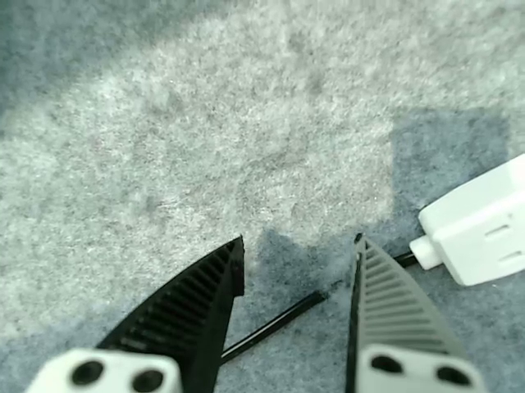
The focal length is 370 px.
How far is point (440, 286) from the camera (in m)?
0.148
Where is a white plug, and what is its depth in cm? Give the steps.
Pixel: (484, 233)
Endpoints: (460, 186), (505, 276)
Span in the image = √((505 − 460)² + (276 − 186)²) = 101 px
Real span ≈ 3.3 cm
Distance from the camera = focal length × real span ÷ span in the image = 370 × 3.3 ÷ 101 = 12.1 cm
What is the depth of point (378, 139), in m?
0.125
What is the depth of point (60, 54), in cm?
11.7
